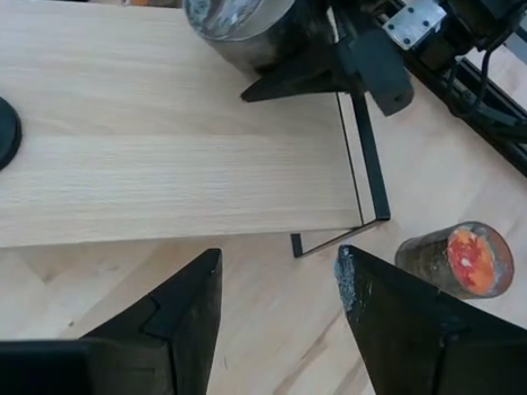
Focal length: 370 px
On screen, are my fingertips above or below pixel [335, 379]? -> Above.
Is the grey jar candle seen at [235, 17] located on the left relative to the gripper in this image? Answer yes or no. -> Yes.
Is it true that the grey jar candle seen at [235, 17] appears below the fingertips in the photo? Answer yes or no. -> No.
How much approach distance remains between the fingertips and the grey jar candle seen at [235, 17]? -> 15 centimeters forward.
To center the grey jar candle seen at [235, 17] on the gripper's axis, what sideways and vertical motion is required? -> 2 centimeters left and 8 centimeters up.
